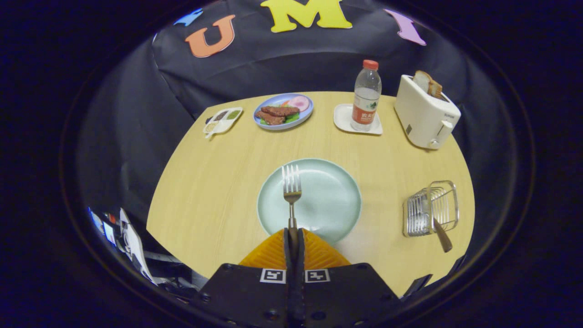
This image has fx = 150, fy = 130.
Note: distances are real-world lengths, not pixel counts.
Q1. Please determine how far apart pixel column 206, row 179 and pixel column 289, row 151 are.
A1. 27.3cm.

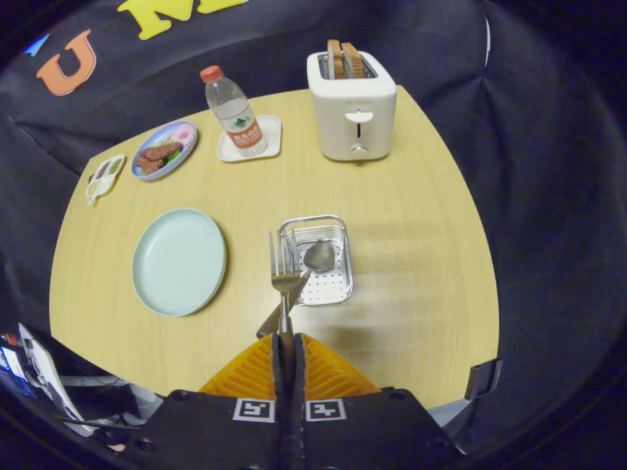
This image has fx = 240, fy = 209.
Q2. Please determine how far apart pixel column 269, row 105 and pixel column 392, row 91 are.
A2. 36.3cm.

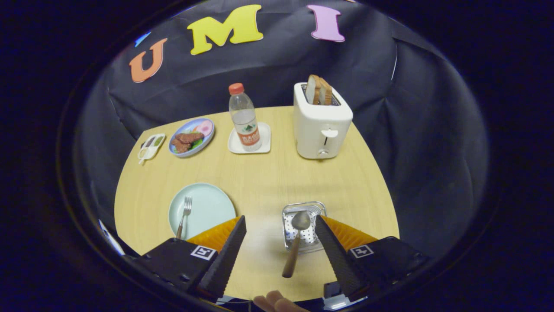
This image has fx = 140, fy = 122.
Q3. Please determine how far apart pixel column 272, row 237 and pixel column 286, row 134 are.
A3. 35.7cm.

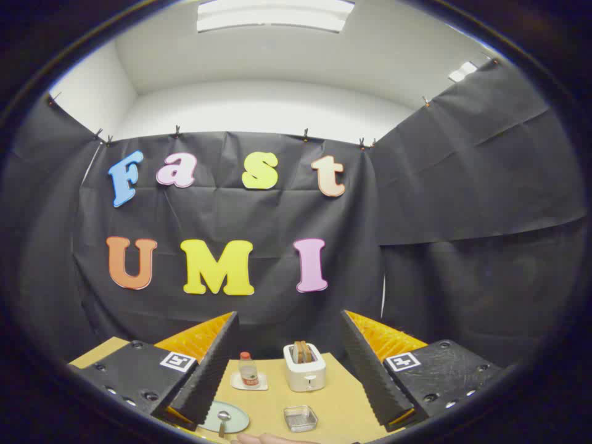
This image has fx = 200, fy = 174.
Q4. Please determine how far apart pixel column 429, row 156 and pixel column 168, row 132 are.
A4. 151.1cm.

